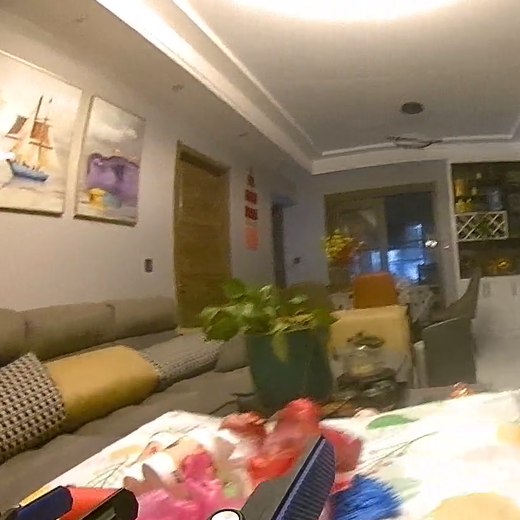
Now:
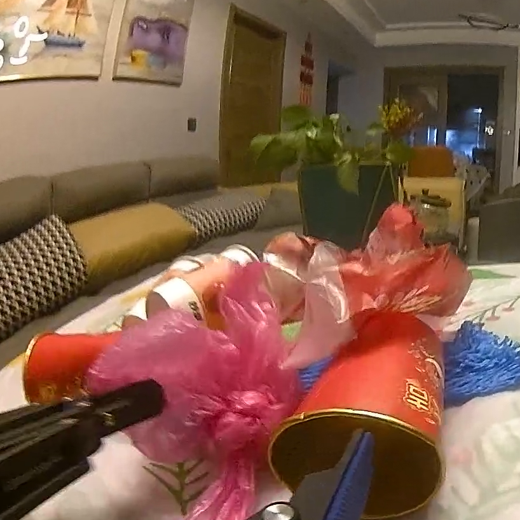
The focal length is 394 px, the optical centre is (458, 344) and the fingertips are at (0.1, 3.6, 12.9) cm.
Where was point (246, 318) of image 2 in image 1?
[202, 491]
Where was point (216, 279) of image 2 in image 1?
[187, 455]
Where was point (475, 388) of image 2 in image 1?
out of view
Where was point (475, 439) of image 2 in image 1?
out of view
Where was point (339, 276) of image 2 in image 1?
[250, 467]
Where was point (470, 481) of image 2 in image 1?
out of view
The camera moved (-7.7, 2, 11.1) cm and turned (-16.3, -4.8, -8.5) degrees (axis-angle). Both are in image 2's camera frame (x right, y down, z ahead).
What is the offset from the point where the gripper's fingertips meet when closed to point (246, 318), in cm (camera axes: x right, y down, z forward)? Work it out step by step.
Match in image 1: (202, 491)
Lens distortion: too large to triangulate
Depth by eye ≈ 17.9 cm
Right of the camera ≈ -10.7 cm
Down from the camera ≈ -1.3 cm
Offset = (right, down, depth) - fingertips = (-10.7, -1.3, 17.9) - (0.1, 3.6, 12.9) = (-10.8, -4.9, 5.0) cm
Between the fingers? no
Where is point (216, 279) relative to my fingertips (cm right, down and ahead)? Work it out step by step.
Match in image 1: (187, 455)
Lens distortion: too large to triangulate
Depth by eye ≈ 23.0 cm
Right of the camera ≈ -16.5 cm
Down from the camera ≈ -4.5 cm
Offset = (right, down, depth) - fingertips = (-16.5, -4.5, 23.0) - (0.1, 3.6, 12.9) = (-16.6, -8.1, 10.1) cm
Between the fingers? no
